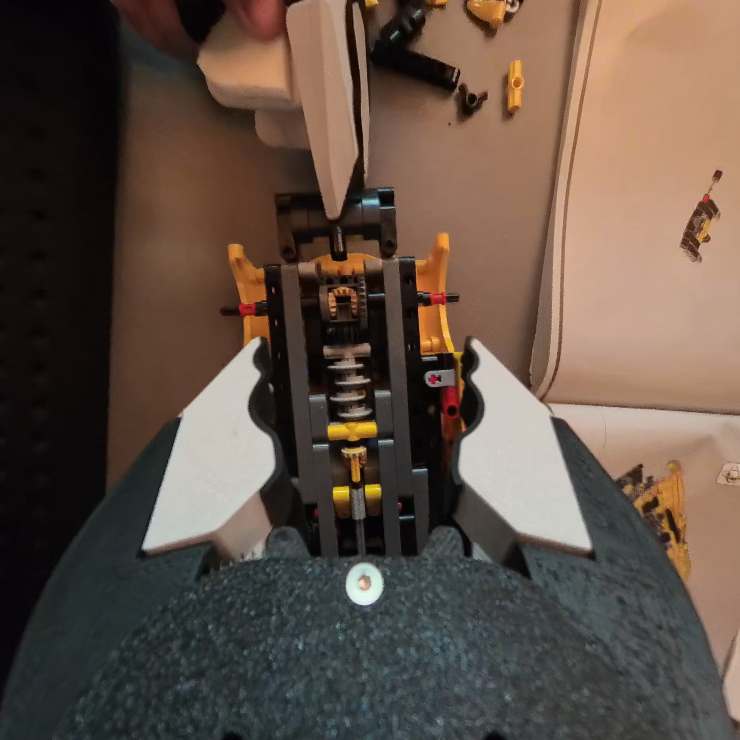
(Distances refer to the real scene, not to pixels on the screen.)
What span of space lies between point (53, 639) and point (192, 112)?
0.818ft

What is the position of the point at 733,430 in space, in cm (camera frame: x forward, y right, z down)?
(20.3, 23.7, 4.0)

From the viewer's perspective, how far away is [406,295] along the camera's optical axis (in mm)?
146

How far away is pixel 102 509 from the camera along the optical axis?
64 millimetres

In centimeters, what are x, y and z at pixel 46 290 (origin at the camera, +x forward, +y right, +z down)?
(17.9, -18.7, -4.6)

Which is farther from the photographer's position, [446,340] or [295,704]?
[446,340]

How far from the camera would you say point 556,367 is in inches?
7.80

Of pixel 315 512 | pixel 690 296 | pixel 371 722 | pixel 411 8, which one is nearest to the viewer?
pixel 371 722

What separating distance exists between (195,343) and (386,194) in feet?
0.497

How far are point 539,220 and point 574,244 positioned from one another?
2.7cm

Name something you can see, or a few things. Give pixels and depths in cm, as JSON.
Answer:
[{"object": "yellow connector", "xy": [514, 84], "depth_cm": 18.9}, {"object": "open instruction booklet", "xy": [640, 240], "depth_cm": 20.1}]

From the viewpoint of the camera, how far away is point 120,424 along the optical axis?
210mm

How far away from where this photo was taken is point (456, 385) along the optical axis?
0.148m

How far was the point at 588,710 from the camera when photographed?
3.8 centimetres

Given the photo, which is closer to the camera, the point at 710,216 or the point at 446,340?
the point at 446,340

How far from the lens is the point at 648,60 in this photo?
189 millimetres

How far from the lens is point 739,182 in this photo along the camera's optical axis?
0.657ft

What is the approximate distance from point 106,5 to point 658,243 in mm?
357
